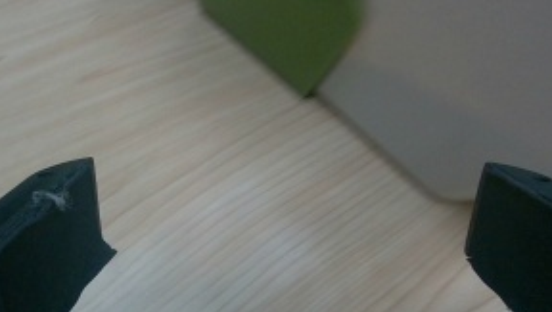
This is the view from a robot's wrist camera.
By my estimate, the spot at x=378, y=100 is 0.205 meters from the camera.
The camera's distance to the spot at x=190, y=90 comes out to 0.252 meters.
The white wall at pixel x=489, y=60 is at a depth of 0.148 meters.
From the viewpoint of this photo, the spot at x=457, y=75 is 0.162 meters away.
The spot at x=512, y=2 appears at a camera distance of 0.133 meters.
The z-distance from the camera to the spot at x=282, y=48 is 0.238 meters.
